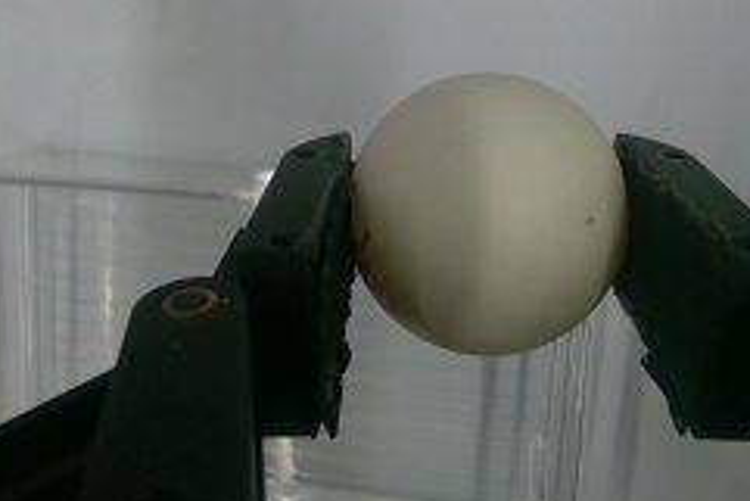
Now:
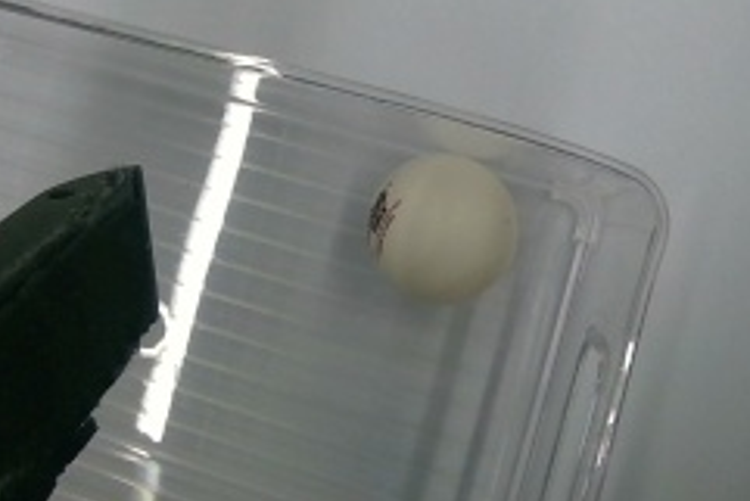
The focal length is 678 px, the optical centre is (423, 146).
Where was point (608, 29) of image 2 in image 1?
[564, 63]
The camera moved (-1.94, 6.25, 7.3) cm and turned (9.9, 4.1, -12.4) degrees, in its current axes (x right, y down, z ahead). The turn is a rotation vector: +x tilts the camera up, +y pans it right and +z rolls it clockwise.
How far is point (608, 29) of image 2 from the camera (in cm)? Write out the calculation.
In image 1: (564, 63)
Lens distortion: small
With the camera's turn undone = (564, 63) rotated by (-9.9, -4.1, 12.4) degrees = (516, 207)
Parallax in y = 207 - 29 = 178 px
Pixels from centre = 207 - 146 = 61 px
Depth = (focal length * move down - pixels from centre * move ahead) / parallax = (678 * 6.25 - 61 * 7.3) / 178 = (4237.5 - 445.3) / 178 = 3792.2 / 178 = 21.3 cm
